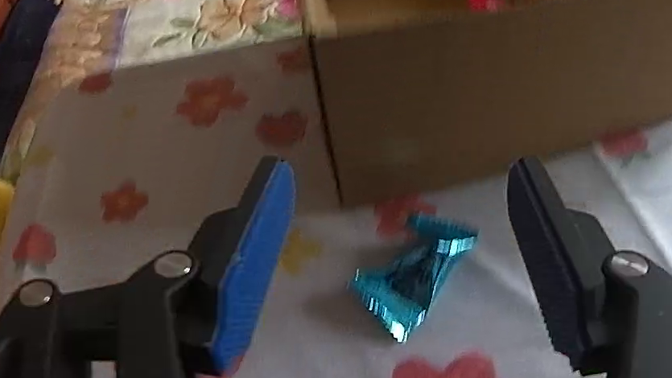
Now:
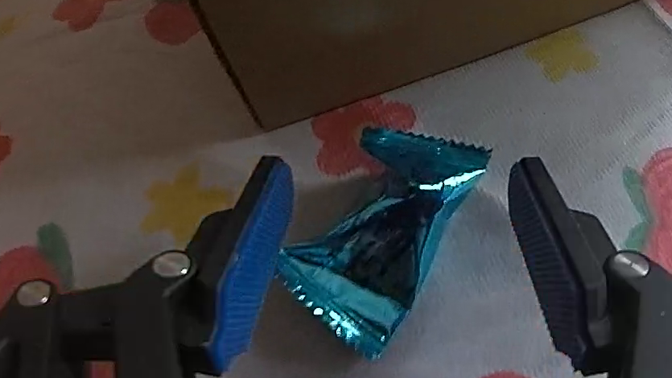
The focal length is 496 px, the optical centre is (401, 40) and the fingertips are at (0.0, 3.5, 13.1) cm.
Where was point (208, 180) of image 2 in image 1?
[305, 236]
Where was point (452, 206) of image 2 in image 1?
[453, 261]
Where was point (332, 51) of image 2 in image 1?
[395, 167]
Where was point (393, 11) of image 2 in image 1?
[424, 152]
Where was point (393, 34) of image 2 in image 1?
[429, 162]
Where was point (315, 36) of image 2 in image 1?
[388, 159]
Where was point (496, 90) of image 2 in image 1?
[485, 198]
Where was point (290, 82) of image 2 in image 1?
[367, 182]
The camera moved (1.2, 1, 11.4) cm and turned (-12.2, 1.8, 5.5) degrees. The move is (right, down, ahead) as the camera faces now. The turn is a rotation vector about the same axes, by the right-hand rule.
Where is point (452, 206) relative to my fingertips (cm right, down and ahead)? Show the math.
Same point in image 1: (453, 261)
Lens distortion: too large to triangulate
Estimated depth: about 13.3 cm
Right of the camera: about 1.4 cm
Down from the camera: about 4.6 cm
From the fingertips = (right, down, depth) - fingertips = (1.4, 4.6, 13.3) - (0.0, 3.5, 13.1) = (1.4, 1.1, 0.2) cm
Between the fingers? maybe
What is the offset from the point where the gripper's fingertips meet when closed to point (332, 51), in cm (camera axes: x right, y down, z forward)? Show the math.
Same point in image 1: (395, 167)
Lens distortion: small
Corrected for the turn = (395, 167) rotated by (12.2, -1.8, -5.5) degrees = (387, 60)
Parallax in x = 387 - 332 = 55 px
Pixels from centre = 387 - 401 = -14 px
Depth = (focal length * move right - pixels from centre * move ahead) / parallax = (496 * 1.2 - (-14) * 11.4) / 55 = (595.2 - (-159.6)) / 55 = 754.8 / 55 = 13.7 cm
Right of the camera = (x - centre x) * depth / focal length = (332 - 401) * 13.7 / 496 = -1.9 cm
Down from the camera = (y - centre y) * depth / focal length = (51 - 40) * 13.7 / 496 = 0.3 cm
From the fingertips = (right, down, depth) - fingertips = (-1.9, 0.3, 13.7) - (0.0, 3.5, 13.1) = (-1.9, -3.2, 0.6) cm
Between the fingers? no
